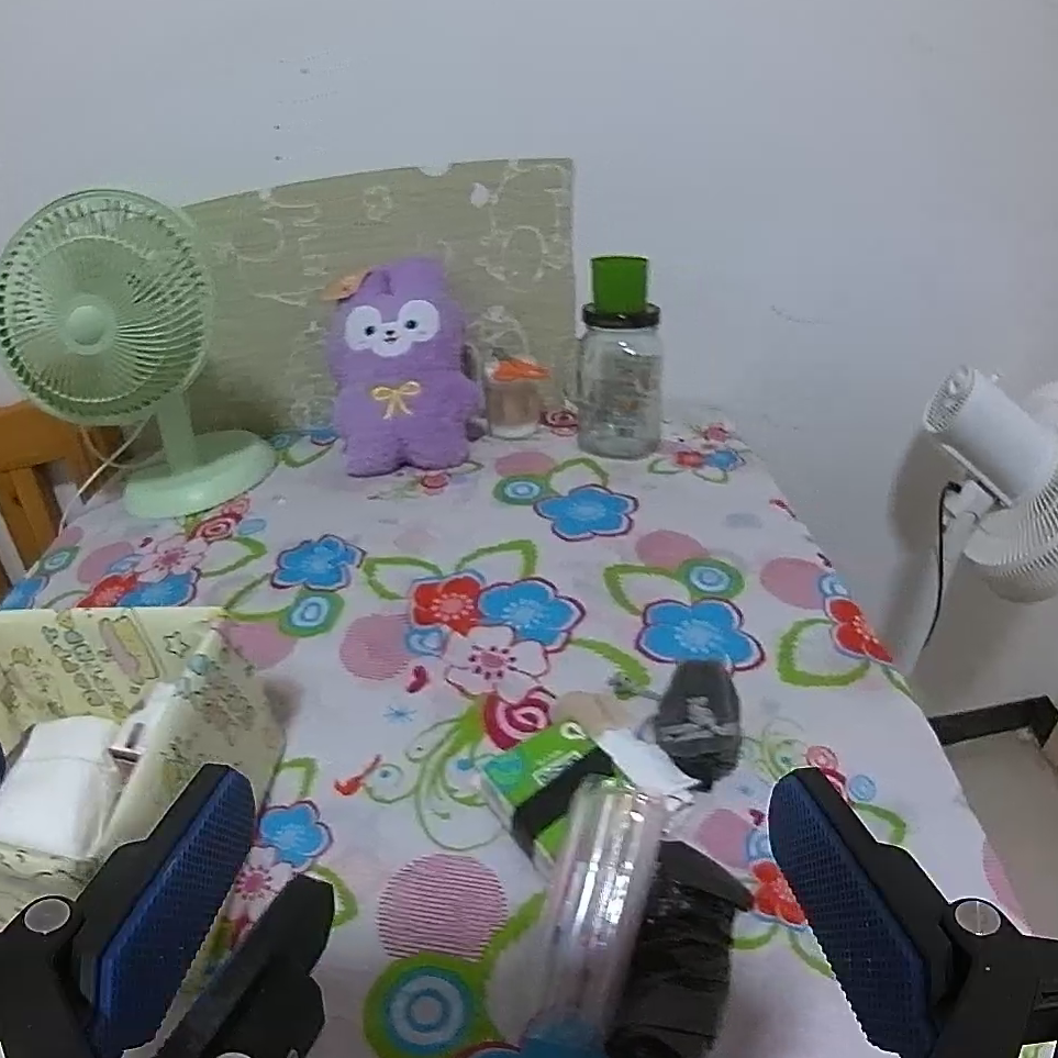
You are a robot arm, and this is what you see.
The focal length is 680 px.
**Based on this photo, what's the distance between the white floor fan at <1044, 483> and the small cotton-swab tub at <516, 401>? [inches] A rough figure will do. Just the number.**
24

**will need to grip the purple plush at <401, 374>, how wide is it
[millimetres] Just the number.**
130

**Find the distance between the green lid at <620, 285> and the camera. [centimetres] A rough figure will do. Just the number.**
55

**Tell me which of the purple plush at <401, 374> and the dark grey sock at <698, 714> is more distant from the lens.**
purple plush

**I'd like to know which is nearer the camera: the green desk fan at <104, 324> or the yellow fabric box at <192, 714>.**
yellow fabric box

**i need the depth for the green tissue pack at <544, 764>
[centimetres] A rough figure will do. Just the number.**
30

